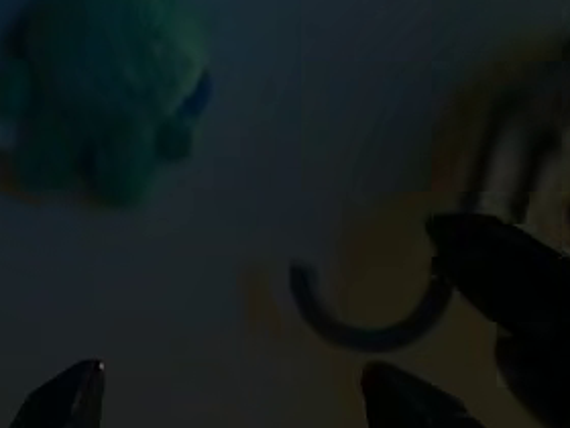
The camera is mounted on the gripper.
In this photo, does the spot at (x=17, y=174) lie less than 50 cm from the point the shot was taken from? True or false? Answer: true
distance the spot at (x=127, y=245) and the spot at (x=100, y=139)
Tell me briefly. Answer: 7.1 cm or so.
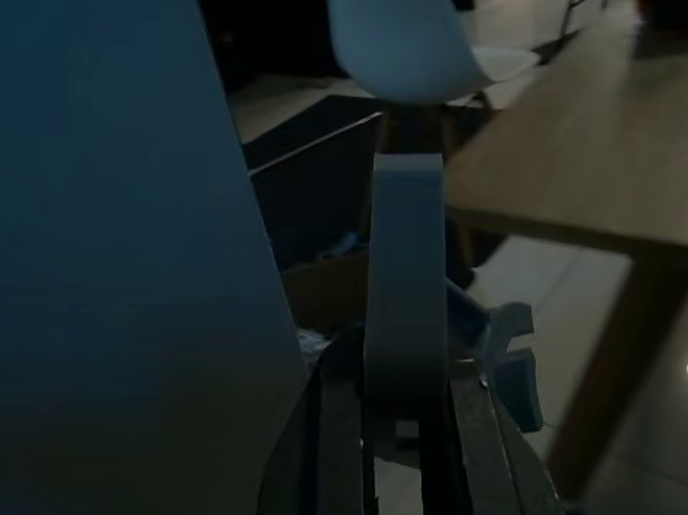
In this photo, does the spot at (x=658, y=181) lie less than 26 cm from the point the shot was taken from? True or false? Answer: false
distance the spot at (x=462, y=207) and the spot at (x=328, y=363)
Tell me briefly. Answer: 27.9 cm or so.
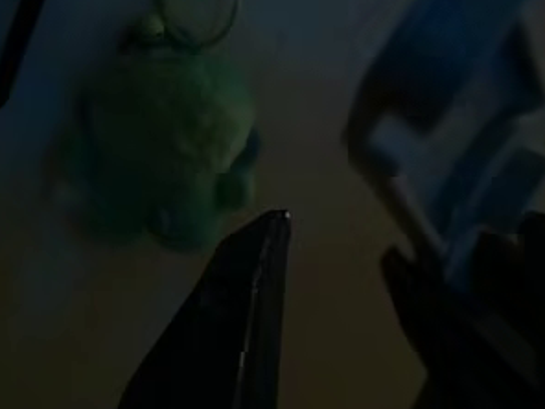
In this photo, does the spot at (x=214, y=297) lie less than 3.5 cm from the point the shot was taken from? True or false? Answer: false
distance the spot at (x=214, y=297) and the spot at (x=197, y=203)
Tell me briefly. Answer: 22.8 cm or so.
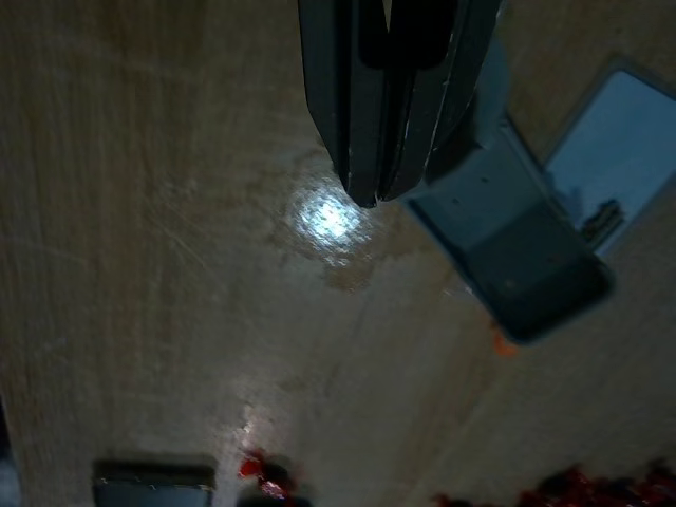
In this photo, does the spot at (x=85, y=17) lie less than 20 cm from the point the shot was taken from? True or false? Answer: true
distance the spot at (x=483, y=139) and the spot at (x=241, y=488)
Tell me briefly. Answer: 25.0 cm or so.
